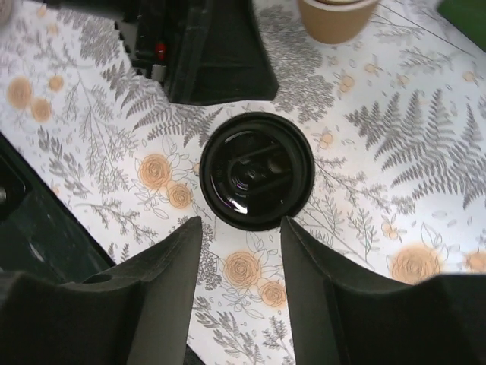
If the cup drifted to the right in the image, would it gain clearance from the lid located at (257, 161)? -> Yes
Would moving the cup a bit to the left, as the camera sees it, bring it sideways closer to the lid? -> Yes
